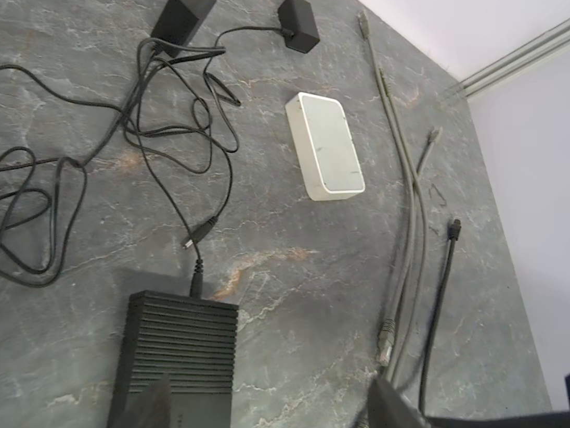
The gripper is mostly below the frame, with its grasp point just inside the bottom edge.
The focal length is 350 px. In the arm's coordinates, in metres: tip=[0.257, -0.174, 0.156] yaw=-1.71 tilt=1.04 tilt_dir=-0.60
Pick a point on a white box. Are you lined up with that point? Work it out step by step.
White box: pixel (318, 125)
Where the gripper would land if lowered straight down: (101, 390)
Offset right in the image ≈ 0.169 m
Offset up in the image ≈ 0.224 m
Image right, in the arm's axes = (cos(yaw), sin(yaw)) = (cos(-1.71), sin(-1.71)) = (-0.139, -0.990)
Image up, in the arm's axes = (-sin(yaw), cos(yaw)) = (0.990, -0.139)
Move = offset right * image right + offset up * image up = 0.169 * (-0.139, -0.990) + 0.224 * (0.990, -0.139) = (0.198, -0.198) m
Goal = tip + move = (0.257, -0.174) + (0.198, -0.198) = (0.455, -0.372) m
Length of the move = sqrt(0.198^2 + (-0.198)^2) = 0.280 m
Lined up (within 0.02 m)? 0.280 >= 0.02, so no
